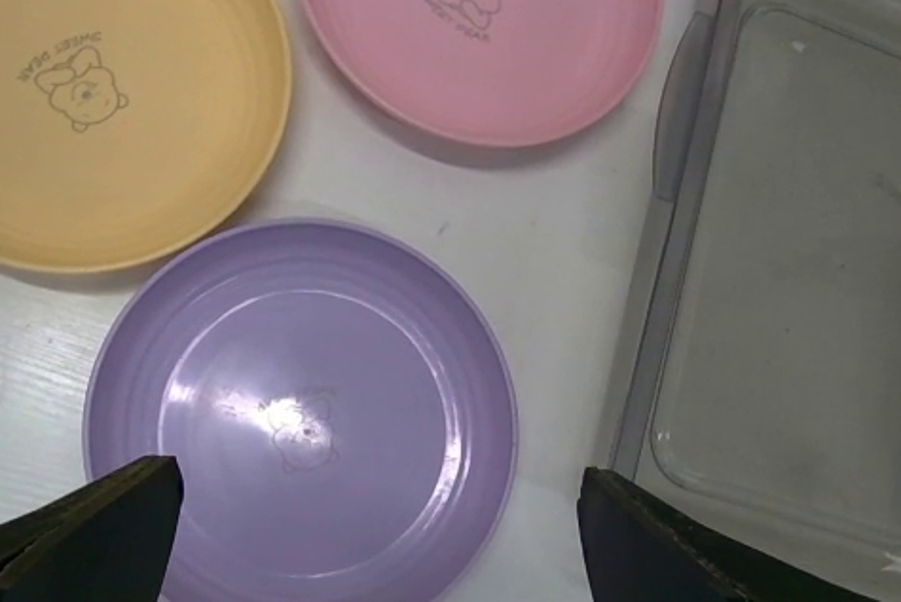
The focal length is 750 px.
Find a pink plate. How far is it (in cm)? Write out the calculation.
Pixel: (494, 38)
Edge pixels: (321, 39), (655, 39)
Apparent size = 655 - 321 = 334 px
Actual size ≈ 18.1 cm
Depth = focal length · actual size / apparent size = 750 · 18.1 / 334 = 40.6 cm
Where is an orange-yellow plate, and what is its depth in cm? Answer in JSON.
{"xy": [69, 99], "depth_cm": 35.8}
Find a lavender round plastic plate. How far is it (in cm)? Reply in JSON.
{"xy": [321, 380], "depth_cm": 36.5}
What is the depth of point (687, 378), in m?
0.404
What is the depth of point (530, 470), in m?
0.384
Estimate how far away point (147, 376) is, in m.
0.344
